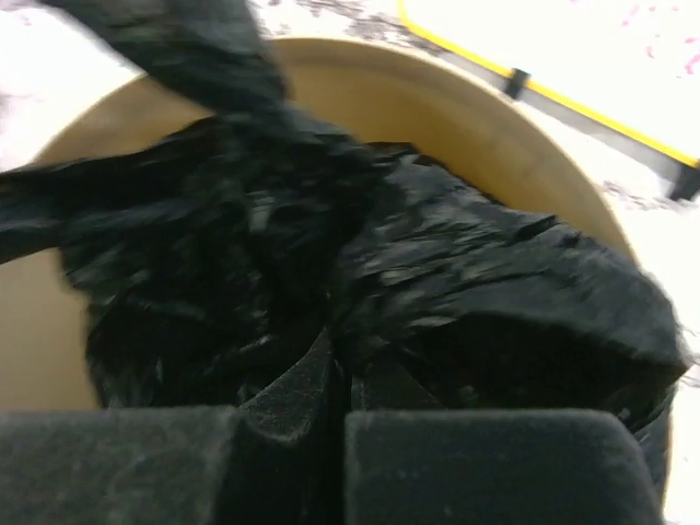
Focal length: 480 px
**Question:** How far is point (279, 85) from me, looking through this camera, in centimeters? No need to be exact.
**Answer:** I'd estimate 12 cm.

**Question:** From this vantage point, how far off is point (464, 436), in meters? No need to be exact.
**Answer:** Somewhere near 0.03 m.

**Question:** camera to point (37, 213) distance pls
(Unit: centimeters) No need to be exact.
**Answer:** The camera is 13 cm from point (37, 213).

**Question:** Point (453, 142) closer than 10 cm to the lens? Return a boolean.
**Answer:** False

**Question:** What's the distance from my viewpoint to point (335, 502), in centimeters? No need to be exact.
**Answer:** Maybe 6 cm.

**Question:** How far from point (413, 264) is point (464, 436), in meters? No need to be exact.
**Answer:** Best guess: 0.08 m.

